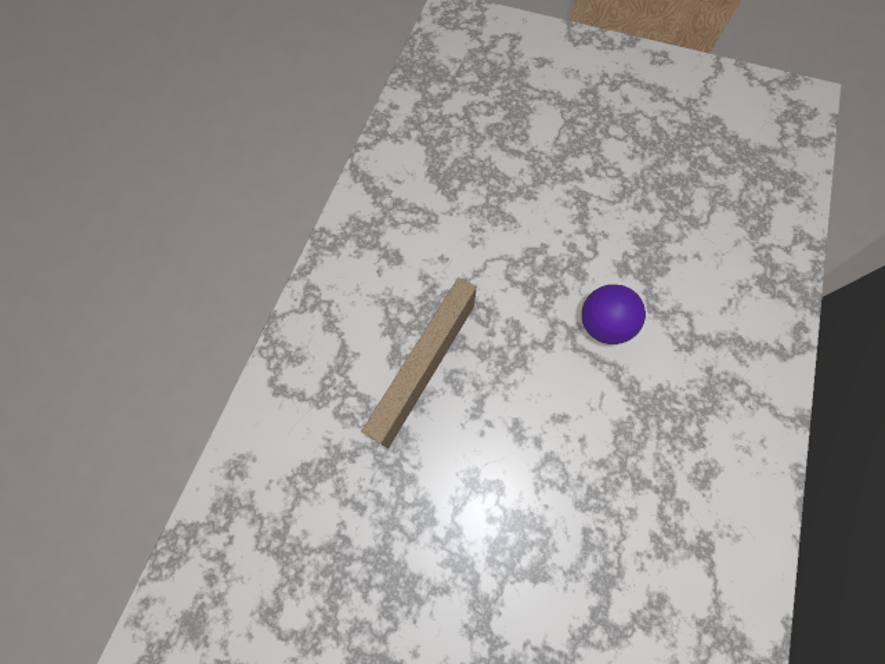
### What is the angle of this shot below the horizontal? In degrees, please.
about 71 degrees

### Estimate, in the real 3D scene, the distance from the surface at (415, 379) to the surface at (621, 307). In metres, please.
about 0.191 m

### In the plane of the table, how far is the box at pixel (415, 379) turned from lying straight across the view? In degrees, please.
about 60 degrees

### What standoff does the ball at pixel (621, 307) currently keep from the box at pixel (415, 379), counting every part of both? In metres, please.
about 0.102 m

